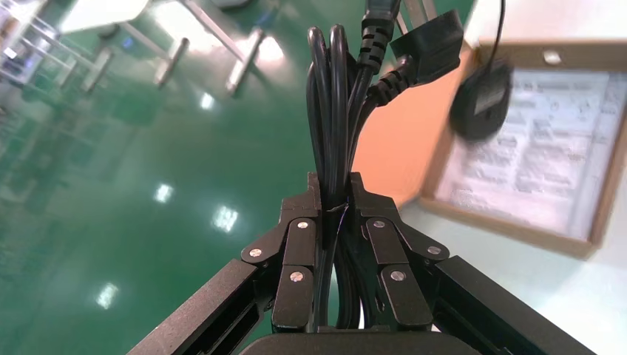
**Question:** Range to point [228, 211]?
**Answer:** ~160.6 centimeters

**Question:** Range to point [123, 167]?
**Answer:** ~203.6 centimeters

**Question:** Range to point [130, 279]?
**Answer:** ~169.0 centimeters

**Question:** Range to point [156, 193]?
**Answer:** ~184.7 centimeters

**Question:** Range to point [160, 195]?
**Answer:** ~183.0 centimeters

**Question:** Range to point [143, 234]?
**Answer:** ~176.7 centimeters

